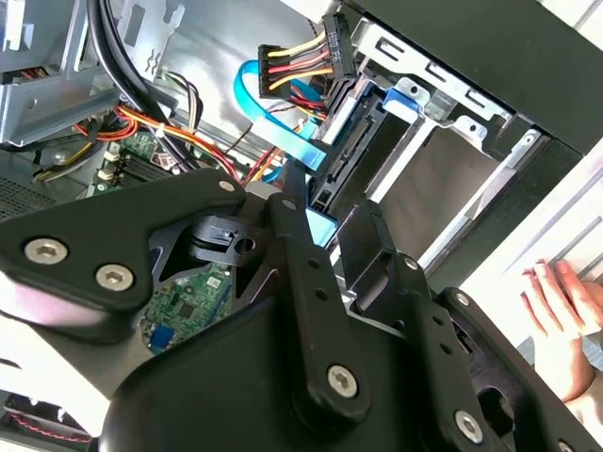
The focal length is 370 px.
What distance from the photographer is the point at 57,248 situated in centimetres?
6.6

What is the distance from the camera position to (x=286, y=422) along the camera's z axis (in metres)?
0.06

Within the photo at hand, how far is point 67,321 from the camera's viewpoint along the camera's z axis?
0.06 metres

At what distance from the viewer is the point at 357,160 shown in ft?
0.65

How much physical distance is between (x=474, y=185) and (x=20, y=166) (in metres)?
0.38

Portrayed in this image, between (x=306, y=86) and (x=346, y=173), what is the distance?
64mm

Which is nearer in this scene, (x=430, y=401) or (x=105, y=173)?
(x=430, y=401)

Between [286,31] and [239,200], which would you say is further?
[286,31]

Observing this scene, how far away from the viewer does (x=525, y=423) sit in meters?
0.09

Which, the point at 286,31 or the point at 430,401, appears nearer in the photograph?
the point at 430,401

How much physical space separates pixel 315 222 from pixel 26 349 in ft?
0.51

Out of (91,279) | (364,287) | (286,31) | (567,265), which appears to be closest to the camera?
(91,279)

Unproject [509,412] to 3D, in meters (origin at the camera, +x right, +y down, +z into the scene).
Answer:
(0.052, 0.047, 0.092)

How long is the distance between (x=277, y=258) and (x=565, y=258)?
16.88 inches

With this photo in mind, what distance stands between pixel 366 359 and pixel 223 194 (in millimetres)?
58

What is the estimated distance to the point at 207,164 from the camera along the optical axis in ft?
1.12

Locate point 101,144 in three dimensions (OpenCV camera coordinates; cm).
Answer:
(-17.7, -7.1, 33.0)

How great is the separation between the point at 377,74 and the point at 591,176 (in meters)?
0.30

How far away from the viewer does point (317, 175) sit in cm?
20.5

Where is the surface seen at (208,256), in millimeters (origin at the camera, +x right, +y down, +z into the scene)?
(-26, 9, 107)

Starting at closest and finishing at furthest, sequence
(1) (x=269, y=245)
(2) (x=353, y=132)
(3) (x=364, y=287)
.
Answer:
(1) (x=269, y=245), (3) (x=364, y=287), (2) (x=353, y=132)

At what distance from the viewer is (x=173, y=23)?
250 mm

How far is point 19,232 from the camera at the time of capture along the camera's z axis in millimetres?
65
